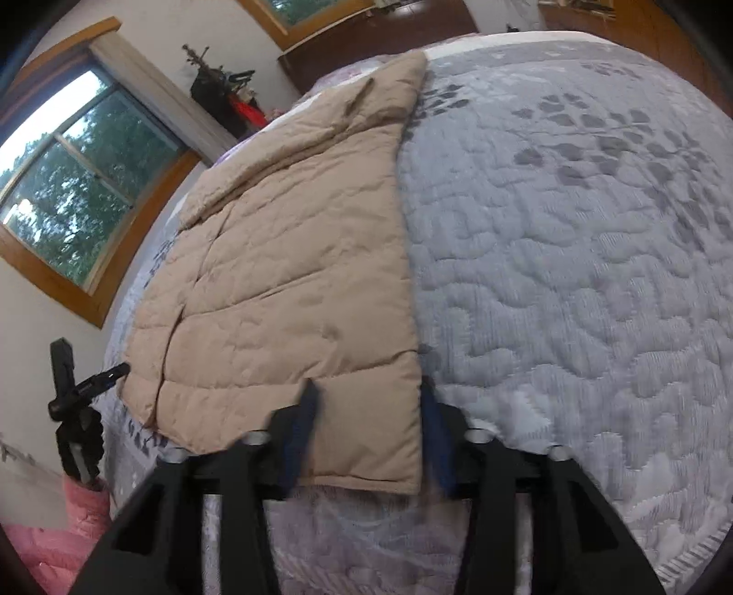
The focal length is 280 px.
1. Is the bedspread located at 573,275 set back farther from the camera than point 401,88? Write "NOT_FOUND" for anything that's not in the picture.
no
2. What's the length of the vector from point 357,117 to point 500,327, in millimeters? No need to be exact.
~253 millimeters
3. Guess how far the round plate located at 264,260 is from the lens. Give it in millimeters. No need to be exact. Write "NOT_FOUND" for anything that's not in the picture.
NOT_FOUND
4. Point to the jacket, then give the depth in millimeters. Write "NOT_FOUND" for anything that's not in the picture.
283,275, 183 millimeters
